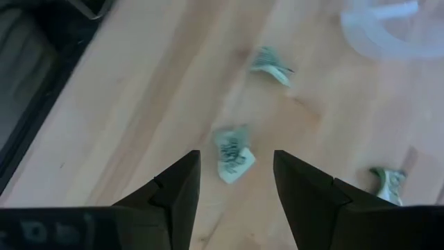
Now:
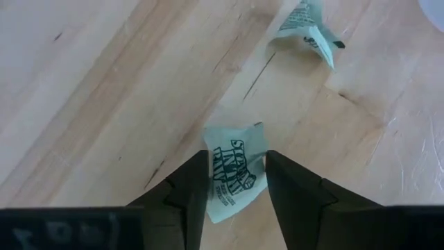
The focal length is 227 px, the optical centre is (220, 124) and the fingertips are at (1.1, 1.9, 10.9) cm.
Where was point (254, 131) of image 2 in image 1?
[242, 130]
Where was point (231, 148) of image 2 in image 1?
[229, 143]
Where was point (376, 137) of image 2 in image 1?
[316, 124]
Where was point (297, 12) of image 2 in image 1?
[261, 55]
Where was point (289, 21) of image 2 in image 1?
[257, 61]
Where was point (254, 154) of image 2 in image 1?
[243, 145]
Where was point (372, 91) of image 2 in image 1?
[314, 96]
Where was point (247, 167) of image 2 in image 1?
[239, 153]
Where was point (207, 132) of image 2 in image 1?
[214, 134]
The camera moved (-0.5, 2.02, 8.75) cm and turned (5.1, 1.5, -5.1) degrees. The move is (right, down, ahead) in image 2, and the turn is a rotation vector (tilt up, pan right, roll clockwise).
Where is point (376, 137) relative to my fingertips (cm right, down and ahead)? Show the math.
Match in image 1: (316, 124)
Lens distortion: small
With the camera's turn undone = (316, 124) rotated by (-5.1, -1.5, 5.1) degrees = (308, 152)
Disparity in x = 308 - 376 = -68 px
Pixels from centre = 308 - 220 = 88 px
Depth = (focal length * move right - pixels from centre * move ahead) / disparity = (227 * (-0.5) - 88 * 8.75) / (-68) = (-113.5 - 770) / (-68) = -883.5 / (-68) = 13.0 cm
Right of the camera = (x - centre x) * depth / focal length = (376 - 220) * 13.0 / 227 = 8.9 cm
Down from the camera = (y - centre y) * depth / focal length = (137 - 124) * 13.0 / 227 = 0.7 cm
Offset = (right, down, depth) - fingertips = (8.9, 0.7, 13.0) - (1.1, 1.9, 10.9) = (7.8, -1.2, 2.1) cm
Between the fingers? no
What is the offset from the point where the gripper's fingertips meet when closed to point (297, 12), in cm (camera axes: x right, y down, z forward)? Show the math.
Match in image 1: (261, 55)
Lens distortion: small
With the camera's turn undone = (261, 55) rotated by (-5.1, -1.5, 5.1) degrees = (259, 80)
Disparity in y = 80 - 12 = 68 px
Pixels from centre = 80 - 124 = -44 px
Depth = (focal length * move down - pixels from centre * move ahead) / disparity = (227 * 2.02 - (-44) * 8.75) / 68 = (458.54 - (-385)) / 68 = 843.54 / 68 = 12.4 cm
Right of the camera = (x - centre x) * depth / focal length = (297 - 220) * 12.4 / 227 = 4.2 cm
Down from the camera = (y - centre y) * depth / focal length = (12 - 124) * 12.4 / 227 = -6.1 cm
Offset = (right, down, depth) - fingertips = (4.2, -6.1, 12.4) - (1.1, 1.9, 10.9) = (3.1, -8.0, 1.5) cm
Between the fingers? no
